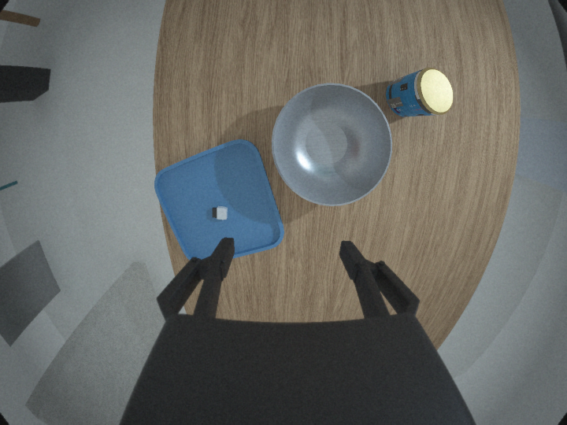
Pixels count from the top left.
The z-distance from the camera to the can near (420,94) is 22.6cm.
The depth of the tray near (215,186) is 37.6cm.
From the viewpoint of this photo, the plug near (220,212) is 38.2cm away.
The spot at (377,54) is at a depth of 29.5cm.
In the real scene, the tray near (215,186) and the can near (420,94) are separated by 36.8cm, point to point.
